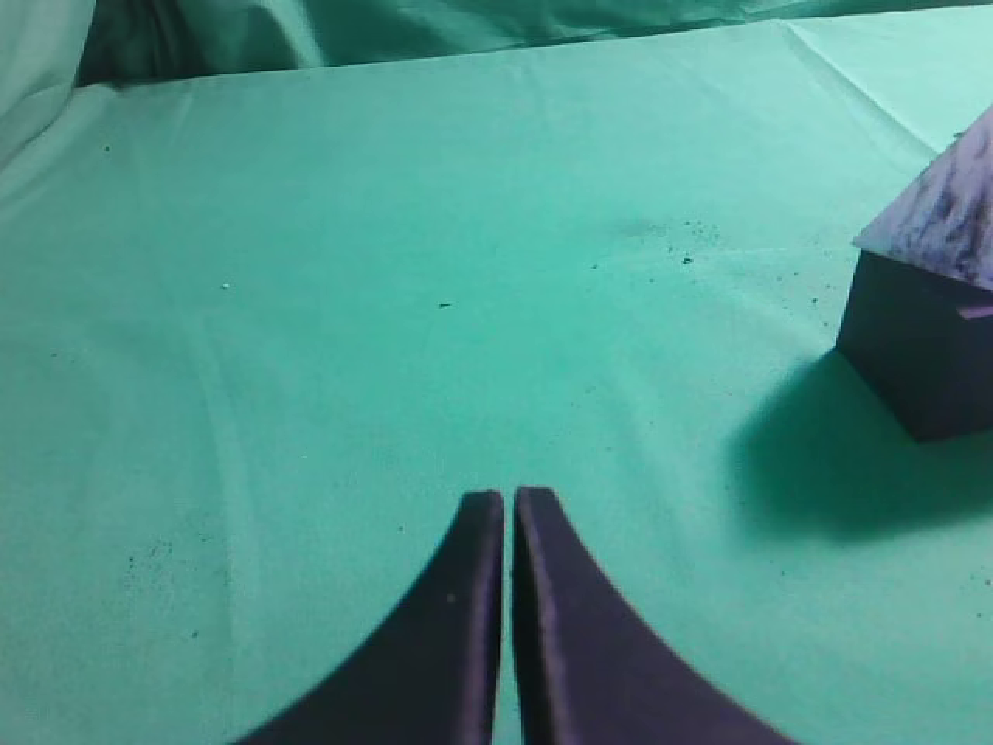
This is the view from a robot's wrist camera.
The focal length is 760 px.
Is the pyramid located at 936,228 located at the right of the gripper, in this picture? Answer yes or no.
yes

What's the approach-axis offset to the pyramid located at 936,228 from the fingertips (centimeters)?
17.7

